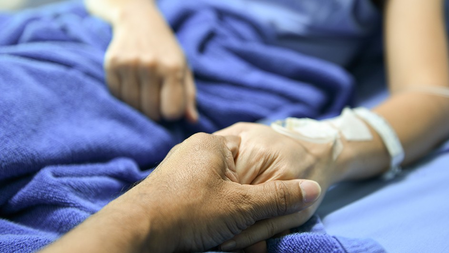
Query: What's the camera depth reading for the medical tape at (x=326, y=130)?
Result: That's 46.1 cm.
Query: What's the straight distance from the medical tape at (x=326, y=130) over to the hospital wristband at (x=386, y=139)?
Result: It comes to 6.6 cm.
